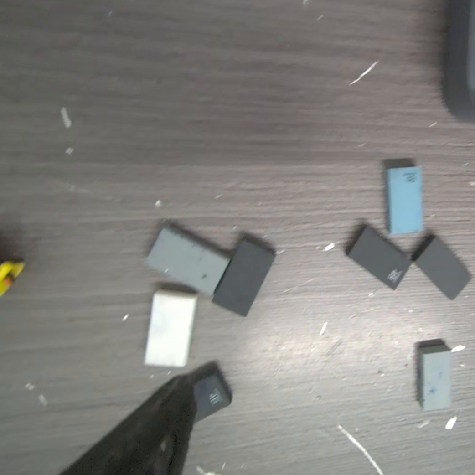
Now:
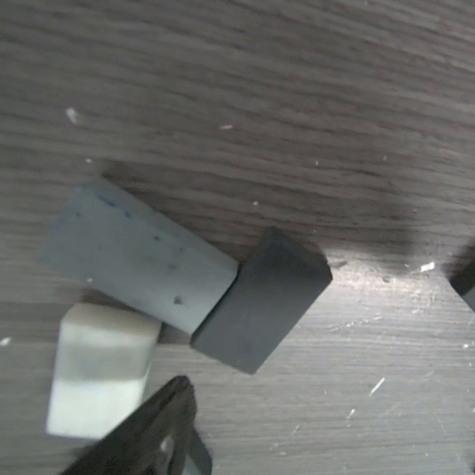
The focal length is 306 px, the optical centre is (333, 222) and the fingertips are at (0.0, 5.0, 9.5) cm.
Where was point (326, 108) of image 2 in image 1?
[259, 180]
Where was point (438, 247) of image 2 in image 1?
[332, 235]
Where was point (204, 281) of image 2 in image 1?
[215, 265]
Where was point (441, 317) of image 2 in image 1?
[348, 276]
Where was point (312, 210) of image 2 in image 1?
[262, 226]
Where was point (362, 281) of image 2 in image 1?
[295, 259]
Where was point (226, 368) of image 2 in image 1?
[231, 313]
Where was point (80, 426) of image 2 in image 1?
[160, 359]
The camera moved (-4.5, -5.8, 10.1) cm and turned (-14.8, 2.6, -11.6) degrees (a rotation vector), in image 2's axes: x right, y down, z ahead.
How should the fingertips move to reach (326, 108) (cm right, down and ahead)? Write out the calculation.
Match in image 1: (259, 180)
Lens distortion: small
Corrected for the turn = (259, 180) rotated by (14.8, -2.6, 11.6) degrees = (257, 77)
Disparity in x = 257 - 326 = -69 px
Pixels from centre = 257 - 333 = -76 px
Depth = (focal length · move right - pixels from centre · move ahead) / disparity = (306 · (-4.5) - (-76) · 10.1) / (-69) = (-1377 - (-767.6)) / (-69) = -609.4 / (-69) = 8.8 cm
Right of the camera ≈ -0.2 cm
Down from the camera ≈ -3.1 cm
Offset = (right, down, depth) - fingertips = (-0.2, -3.1, 8.8) - (0.0, 5.0, 9.5) = (-0.2, -8.1, -0.7) cm
If I closed now, would that point be between the fingertips? no
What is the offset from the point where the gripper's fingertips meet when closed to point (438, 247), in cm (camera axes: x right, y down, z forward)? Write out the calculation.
Match in image 1: (332, 235)
Lens distortion: small
Corrected for the turn = (332, 235) rotated by (14.8, -2.6, 11.6) degrees = (323, 153)
Disparity in x = 323 - 438 = -115 px
Pixels from centre = 323 - 333 = -10 px
Depth = (focal length · move right - pixels from centre · move ahead) / disparity = (306 · (-4.5) - (-10) · 10.1) / (-115) = (-1377 - (-101)) / (-115) = -1276 / (-115) = 11.1 cm
Right of the camera = (x - centre x) · depth / focal length = (438 - 333) · 11.1 / 306 = 3.8 cm
Down from the camera = (y - centre y) · depth / focal length = (247 - 222) · 11.1 / 306 = 0.9 cm
Offset = (right, down, depth) - fingertips = (3.8, 0.9, 11.1) - (0.0, 5.0, 9.5) = (3.8, -4.1, 1.6) cm
If I closed now, would that point be between the fingertips? no
